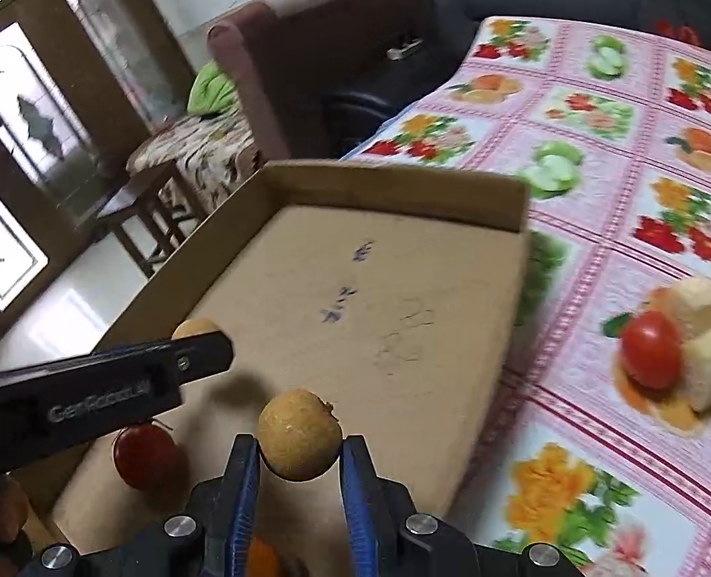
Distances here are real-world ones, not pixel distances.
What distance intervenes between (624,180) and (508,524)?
26.1cm

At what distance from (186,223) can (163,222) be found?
0.570 feet

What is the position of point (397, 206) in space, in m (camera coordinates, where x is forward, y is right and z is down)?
(0.286, 0.030, -0.057)

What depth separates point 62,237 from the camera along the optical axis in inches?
95.14

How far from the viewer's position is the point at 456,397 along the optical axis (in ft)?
0.590

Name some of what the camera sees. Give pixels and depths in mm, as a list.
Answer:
- red tomato (145, 457): 160 mm
- tablecloth (622, 202): 249 mm
- orange (262, 571): 118 mm

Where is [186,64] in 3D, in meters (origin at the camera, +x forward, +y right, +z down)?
(2.778, -1.258, -1.857)

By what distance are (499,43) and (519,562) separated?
0.551 metres

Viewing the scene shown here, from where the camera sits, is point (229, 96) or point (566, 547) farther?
point (229, 96)

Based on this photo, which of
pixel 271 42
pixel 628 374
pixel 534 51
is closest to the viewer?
pixel 628 374

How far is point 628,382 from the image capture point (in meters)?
0.165

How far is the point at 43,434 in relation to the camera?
0.073 meters

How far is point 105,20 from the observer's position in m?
2.132

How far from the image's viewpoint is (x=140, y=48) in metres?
2.445

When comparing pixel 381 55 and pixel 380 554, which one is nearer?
pixel 380 554

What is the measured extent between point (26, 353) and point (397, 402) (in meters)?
2.651

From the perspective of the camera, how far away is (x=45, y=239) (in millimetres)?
2314

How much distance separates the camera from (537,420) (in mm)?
167
